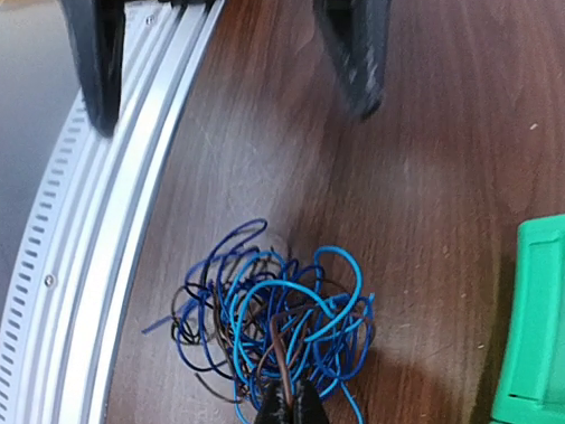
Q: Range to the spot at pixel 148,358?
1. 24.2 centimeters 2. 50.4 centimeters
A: 1
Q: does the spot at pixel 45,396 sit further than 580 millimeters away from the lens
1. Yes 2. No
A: 2
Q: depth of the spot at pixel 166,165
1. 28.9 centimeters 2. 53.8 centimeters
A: 1
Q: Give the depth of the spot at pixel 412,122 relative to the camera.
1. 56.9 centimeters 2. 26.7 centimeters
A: 2
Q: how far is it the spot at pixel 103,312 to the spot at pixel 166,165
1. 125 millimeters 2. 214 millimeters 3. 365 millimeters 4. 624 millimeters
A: 1
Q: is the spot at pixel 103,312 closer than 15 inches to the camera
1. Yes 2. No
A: 1
